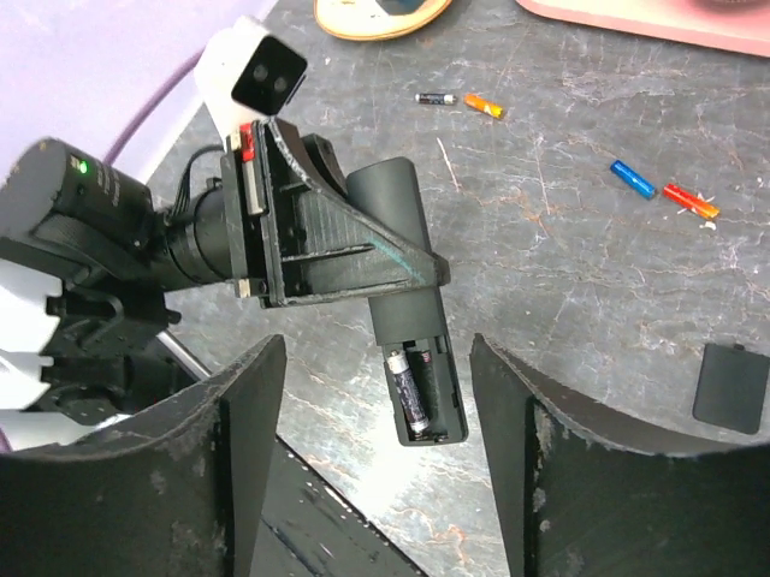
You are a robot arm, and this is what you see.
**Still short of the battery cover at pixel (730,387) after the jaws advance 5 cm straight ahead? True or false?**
True

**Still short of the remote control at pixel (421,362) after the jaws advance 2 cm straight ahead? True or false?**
True

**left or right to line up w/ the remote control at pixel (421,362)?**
Right

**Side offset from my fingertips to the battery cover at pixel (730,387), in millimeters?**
Right by 248 mm

